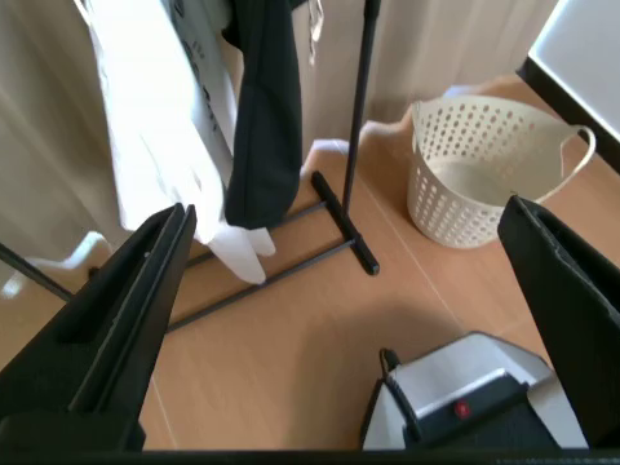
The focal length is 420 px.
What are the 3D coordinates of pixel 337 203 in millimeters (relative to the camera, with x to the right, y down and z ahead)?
(90, -94, 1346)

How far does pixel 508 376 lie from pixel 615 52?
3.492ft

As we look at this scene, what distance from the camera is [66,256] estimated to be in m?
1.34

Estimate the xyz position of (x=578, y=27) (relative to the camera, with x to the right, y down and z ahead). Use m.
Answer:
(0.884, -0.676, 1.371)

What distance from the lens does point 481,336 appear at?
3.158ft

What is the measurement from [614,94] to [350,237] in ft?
3.12

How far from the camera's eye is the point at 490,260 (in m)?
1.27

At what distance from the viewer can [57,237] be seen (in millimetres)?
1245

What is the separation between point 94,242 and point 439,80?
48.91 inches

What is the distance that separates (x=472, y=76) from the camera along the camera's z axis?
1.44 meters

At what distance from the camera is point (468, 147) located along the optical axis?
4.390 ft

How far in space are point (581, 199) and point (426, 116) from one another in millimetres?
613

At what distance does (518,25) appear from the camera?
1.31 meters

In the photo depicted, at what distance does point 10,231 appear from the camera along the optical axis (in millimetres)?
1150

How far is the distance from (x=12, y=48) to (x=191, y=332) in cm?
75.8

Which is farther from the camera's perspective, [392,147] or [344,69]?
[392,147]

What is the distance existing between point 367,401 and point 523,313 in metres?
0.52

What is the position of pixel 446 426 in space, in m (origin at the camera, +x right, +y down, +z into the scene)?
(0.282, 0.400, 0.864)

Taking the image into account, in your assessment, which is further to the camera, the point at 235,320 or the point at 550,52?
the point at 550,52

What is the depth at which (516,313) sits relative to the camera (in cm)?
119.6
